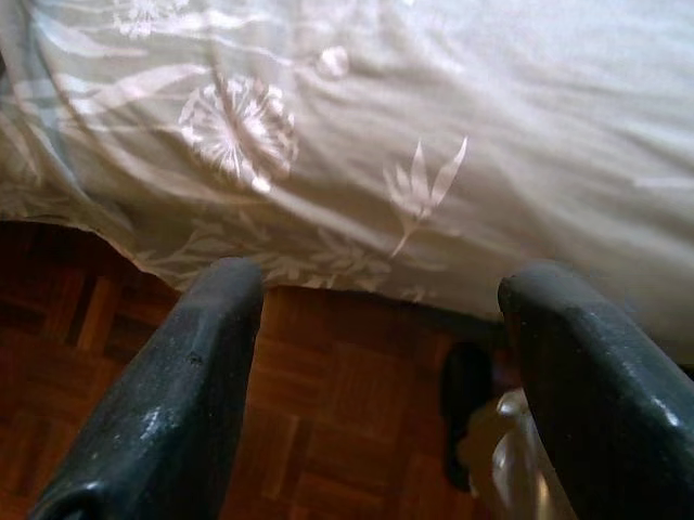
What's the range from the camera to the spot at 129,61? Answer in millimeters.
289 millimeters from the camera.
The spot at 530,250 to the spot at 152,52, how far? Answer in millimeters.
They're about 274 millimeters apart.
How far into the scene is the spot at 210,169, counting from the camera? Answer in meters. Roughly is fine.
The depth is 0.28 meters.
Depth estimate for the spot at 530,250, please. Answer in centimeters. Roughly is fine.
It's about 26 centimeters away.
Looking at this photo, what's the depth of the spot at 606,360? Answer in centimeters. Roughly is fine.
6 centimeters, roughly.
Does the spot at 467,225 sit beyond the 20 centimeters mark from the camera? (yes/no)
Yes.
